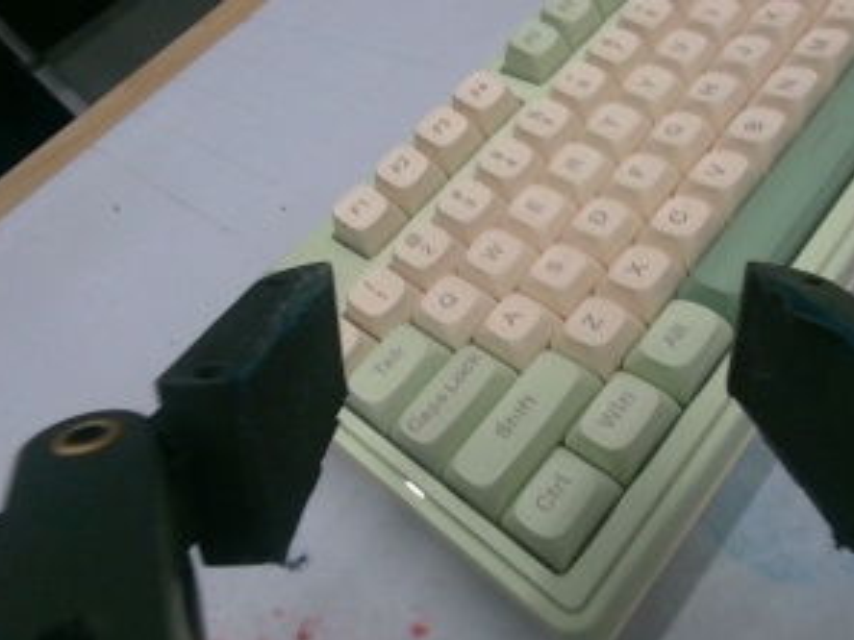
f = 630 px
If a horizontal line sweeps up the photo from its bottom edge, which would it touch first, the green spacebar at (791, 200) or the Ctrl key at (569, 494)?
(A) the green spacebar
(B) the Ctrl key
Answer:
B
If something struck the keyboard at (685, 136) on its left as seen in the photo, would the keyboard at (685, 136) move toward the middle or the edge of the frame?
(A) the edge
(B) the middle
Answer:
A
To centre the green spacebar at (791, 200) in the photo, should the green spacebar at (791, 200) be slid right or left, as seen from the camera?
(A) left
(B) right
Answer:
A
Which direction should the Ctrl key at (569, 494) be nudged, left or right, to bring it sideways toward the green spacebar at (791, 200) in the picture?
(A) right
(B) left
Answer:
A
